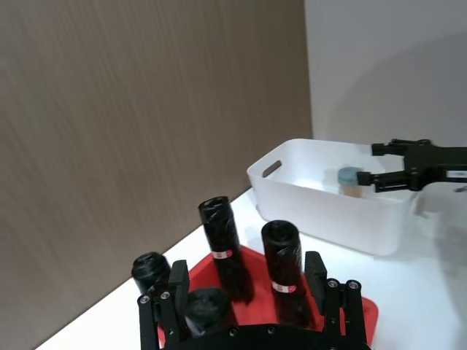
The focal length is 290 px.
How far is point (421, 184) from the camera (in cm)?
34.5
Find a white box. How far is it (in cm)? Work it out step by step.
Position in the image: (299, 193)
Edges: (254, 163), (407, 211)
Apparent size = √((407 − 254)² + (211 − 163)²) = 160 px
Actual size ≈ 29.7 cm
Distance = focal length × actual size / apparent size = 290 × 29.7 / 160 = 53.8 cm
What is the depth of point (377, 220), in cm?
42.9
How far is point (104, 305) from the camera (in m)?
0.498
